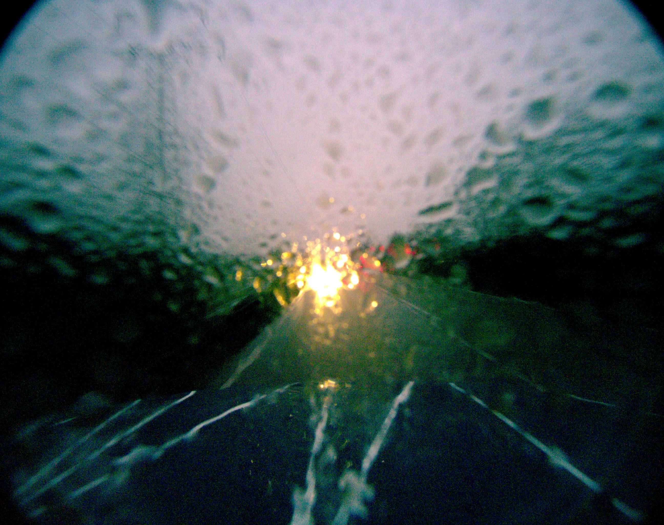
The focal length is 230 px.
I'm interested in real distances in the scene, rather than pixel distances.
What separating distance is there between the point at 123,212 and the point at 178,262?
2165mm

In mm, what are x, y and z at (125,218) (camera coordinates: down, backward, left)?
(-1383, -6869, 6110)

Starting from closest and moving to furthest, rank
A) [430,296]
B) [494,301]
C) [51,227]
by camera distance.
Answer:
[51,227] → [494,301] → [430,296]

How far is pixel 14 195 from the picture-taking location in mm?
4585

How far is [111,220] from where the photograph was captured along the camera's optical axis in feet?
22.7

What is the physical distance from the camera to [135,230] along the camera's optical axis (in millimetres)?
6893

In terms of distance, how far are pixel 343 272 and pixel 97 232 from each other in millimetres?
30379

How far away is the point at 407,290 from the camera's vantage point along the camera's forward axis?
41.6 feet

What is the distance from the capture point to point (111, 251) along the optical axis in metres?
6.69

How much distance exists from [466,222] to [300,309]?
2557 centimetres

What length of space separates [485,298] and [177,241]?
1199 centimetres

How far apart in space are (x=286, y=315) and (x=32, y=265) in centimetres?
554

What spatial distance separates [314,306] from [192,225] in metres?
5.43

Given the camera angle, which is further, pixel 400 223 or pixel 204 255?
pixel 400 223

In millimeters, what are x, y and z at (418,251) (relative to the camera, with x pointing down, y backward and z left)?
(-1312, -22343, -8150)

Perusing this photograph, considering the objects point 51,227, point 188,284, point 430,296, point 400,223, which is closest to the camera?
point 51,227

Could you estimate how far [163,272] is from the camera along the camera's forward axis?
7.32 meters

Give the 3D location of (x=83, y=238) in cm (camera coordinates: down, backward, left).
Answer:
(-62, -536, 575)

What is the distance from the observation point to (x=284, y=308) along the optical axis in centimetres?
915

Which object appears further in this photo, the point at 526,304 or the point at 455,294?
the point at 455,294

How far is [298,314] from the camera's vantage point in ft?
25.7

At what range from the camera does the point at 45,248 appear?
15.8 feet

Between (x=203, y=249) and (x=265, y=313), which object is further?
(x=203, y=249)
